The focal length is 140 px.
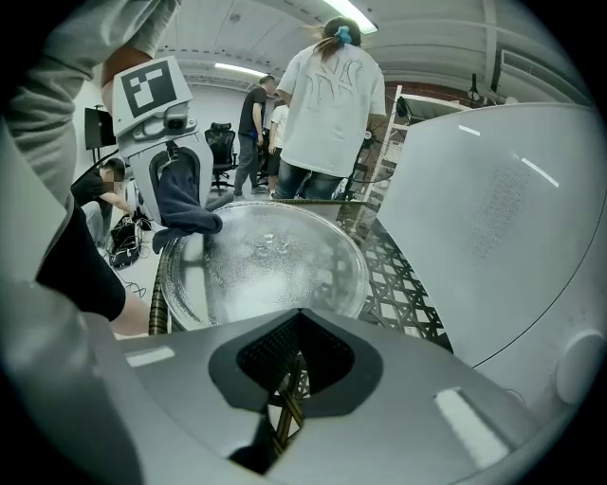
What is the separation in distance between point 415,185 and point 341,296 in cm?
23.4

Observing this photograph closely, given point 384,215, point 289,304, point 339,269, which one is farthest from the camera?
point 384,215

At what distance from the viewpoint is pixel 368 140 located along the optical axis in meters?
0.973

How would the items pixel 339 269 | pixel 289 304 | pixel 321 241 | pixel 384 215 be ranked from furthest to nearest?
pixel 384 215
pixel 321 241
pixel 339 269
pixel 289 304

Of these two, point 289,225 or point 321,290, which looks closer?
point 321,290

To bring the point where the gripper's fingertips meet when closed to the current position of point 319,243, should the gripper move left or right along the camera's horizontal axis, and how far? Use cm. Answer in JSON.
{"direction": "right", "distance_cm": 3.2}

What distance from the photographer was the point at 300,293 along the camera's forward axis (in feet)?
0.492

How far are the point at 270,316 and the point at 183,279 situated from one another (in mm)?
110

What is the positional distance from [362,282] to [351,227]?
19.7cm

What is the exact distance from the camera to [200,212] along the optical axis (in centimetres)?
14.2

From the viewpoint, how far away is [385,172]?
4.972 ft

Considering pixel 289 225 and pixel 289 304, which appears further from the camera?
pixel 289 225

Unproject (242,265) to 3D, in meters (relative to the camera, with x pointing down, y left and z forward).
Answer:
(0.032, 0.073, 0.165)

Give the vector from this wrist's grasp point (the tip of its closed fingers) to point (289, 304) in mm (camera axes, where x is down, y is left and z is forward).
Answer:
(15, 6, 33)

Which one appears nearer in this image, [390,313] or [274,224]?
[390,313]

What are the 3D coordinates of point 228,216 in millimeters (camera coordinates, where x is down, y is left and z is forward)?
(-37, 121, 215)

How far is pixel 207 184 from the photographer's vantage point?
0.170 meters

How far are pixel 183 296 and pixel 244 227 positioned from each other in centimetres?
12.4

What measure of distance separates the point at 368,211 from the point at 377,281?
321 millimetres

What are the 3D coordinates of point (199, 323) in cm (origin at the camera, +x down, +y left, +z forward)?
(8.2, 10.0, 10.9)

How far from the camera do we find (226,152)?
2.133 metres

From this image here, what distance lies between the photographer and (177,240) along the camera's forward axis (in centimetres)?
15.3

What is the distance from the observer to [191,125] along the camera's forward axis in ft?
0.394

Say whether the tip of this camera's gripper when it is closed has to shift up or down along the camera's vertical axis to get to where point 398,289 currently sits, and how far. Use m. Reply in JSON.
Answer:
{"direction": "down", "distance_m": 0.027}

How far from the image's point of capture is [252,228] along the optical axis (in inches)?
8.09

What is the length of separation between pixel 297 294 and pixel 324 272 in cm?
4.7

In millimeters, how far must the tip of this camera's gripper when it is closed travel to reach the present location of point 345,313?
62
